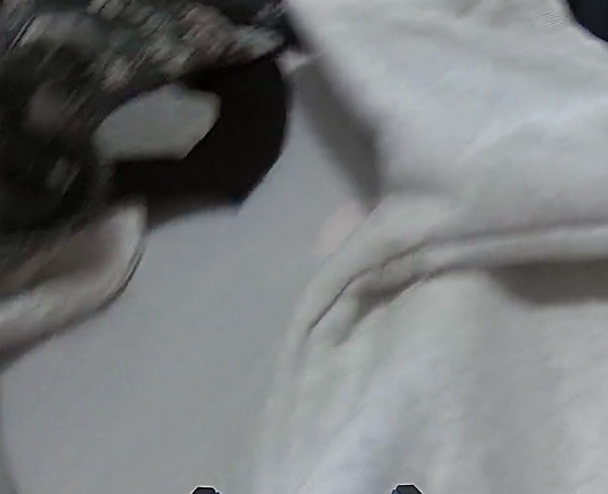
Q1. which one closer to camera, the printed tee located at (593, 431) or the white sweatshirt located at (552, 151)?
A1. printed tee

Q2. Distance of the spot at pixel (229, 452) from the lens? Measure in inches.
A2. 7.4

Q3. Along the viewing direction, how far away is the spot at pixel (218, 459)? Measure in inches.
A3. 7.3

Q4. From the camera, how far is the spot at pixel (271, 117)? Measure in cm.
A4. 32.2

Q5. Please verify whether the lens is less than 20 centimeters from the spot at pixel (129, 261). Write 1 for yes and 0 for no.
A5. 0

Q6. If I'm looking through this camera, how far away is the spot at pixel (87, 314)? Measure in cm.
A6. 22.8

